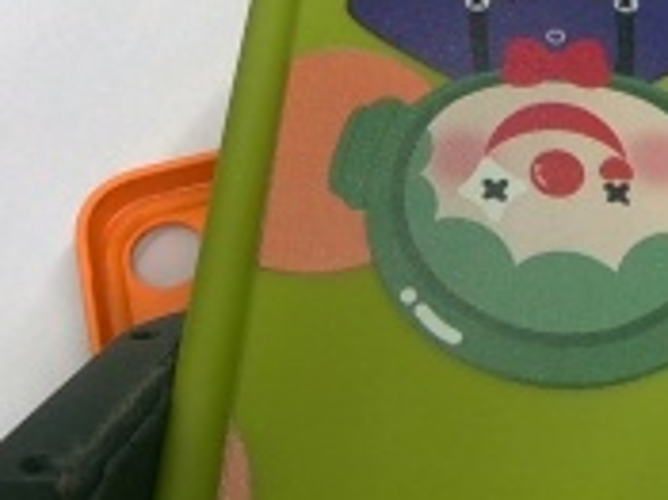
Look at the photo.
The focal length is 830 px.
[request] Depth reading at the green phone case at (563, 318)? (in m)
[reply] 0.070
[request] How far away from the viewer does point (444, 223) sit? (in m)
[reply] 0.076
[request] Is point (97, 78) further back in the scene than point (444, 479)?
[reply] yes
